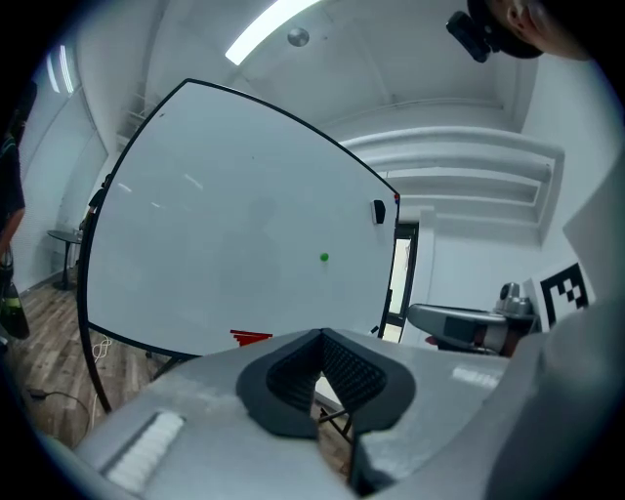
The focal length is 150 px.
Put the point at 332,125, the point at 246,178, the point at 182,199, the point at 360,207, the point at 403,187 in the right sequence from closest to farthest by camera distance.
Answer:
the point at 182,199 → the point at 246,178 → the point at 360,207 → the point at 403,187 → the point at 332,125

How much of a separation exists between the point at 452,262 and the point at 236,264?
4.054 feet

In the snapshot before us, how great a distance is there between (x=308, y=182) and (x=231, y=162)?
263 mm

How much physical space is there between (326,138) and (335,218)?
37.3 centimetres

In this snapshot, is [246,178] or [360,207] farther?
[360,207]

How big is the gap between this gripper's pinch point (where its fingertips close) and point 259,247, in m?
0.36

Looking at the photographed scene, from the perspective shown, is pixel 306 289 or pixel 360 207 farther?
pixel 360 207

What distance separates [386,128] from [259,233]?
5.800ft

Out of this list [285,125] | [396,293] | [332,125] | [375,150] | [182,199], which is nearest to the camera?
[182,199]

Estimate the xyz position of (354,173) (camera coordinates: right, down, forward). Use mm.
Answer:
(183, -369, 627)

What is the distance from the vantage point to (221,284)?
1.184ft

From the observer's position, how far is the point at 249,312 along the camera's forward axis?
396mm

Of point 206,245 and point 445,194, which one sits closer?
point 206,245

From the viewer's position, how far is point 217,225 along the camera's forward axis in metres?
0.36

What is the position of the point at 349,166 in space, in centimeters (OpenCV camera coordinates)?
(15.3, -39.3, 61.0)

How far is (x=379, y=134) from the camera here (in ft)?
2.42

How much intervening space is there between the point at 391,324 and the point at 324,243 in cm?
118.7

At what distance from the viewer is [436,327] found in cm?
10.6

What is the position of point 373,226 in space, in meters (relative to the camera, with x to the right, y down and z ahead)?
(0.278, -0.126, 0.676)

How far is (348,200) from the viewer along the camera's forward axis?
598 millimetres

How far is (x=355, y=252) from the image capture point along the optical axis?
611mm

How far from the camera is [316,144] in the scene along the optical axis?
0.53 meters

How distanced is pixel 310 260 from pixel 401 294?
114.8cm

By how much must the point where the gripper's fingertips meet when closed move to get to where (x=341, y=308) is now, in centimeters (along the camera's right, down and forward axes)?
(9.5, 17.3, 45.7)

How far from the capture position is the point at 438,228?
88.9 cm

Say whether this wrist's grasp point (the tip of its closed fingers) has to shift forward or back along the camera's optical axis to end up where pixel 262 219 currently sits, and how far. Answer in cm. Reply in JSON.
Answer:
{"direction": "forward", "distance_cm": 31.3}

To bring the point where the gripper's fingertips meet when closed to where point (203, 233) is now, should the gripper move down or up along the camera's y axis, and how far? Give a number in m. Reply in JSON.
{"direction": "up", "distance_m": 0.103}
